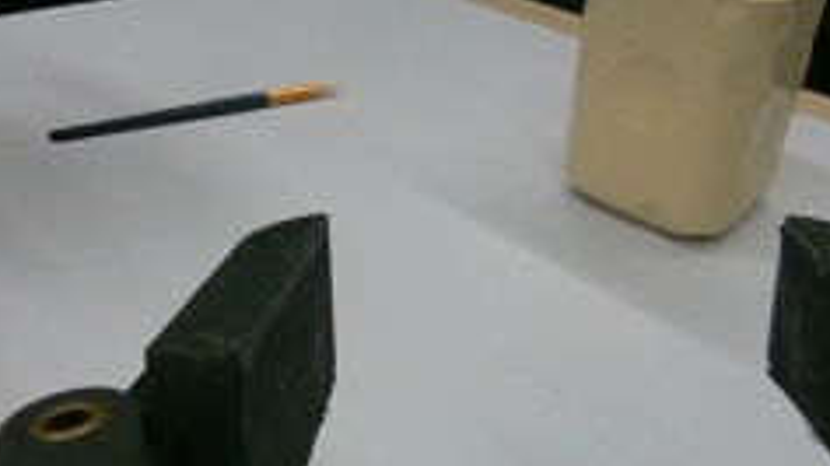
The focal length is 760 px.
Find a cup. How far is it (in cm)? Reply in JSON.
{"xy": [705, 8], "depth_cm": 27.6}
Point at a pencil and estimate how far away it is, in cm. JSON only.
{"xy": [295, 92], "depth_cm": 43.1}
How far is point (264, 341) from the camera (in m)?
0.072
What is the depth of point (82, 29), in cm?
50.0
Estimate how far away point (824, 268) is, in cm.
8.7
